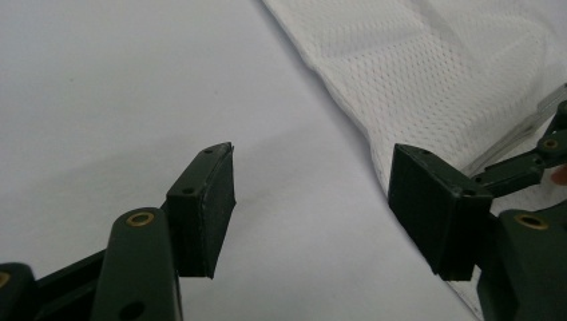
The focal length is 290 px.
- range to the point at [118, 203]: 12.8 cm.
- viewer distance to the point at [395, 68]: 20.9 cm.
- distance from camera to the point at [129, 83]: 15.0 cm.
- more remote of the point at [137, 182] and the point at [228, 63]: The point at [228, 63].
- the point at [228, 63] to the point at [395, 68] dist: 12.0 cm.
